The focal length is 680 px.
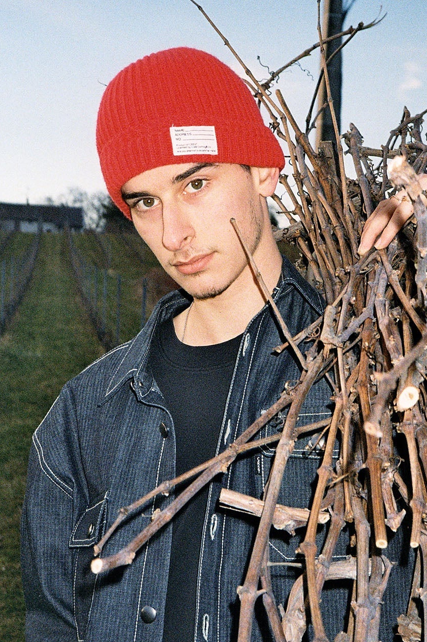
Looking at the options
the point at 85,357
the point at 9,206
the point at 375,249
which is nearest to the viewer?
the point at 375,249

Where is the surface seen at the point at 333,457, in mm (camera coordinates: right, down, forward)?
(278, 316, 1566)

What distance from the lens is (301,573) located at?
1273 millimetres

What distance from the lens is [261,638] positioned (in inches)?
60.0

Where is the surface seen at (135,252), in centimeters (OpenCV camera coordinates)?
(-382, -339, 3377)

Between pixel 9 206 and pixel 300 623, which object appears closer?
pixel 300 623

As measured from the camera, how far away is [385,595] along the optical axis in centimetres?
154

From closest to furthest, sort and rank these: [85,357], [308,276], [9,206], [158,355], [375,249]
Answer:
[375,249]
[158,355]
[308,276]
[85,357]
[9,206]

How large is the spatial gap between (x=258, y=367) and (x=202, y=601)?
58cm

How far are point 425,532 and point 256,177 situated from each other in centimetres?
121

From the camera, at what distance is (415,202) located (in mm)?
906

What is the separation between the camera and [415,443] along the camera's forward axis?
1.09 meters

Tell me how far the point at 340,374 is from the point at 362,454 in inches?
5.7

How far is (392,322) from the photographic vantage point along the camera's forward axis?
1240mm

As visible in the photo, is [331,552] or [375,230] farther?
[375,230]

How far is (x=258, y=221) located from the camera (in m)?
1.88

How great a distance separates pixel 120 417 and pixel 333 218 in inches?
32.1

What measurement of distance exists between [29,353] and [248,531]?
15.5 meters

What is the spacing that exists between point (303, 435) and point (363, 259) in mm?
490

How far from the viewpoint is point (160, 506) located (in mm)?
1758

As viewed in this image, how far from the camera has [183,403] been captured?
1883 mm

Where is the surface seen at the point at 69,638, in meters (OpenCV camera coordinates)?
(-0.39, 0.85, 1.88)

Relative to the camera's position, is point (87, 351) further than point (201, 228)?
Yes
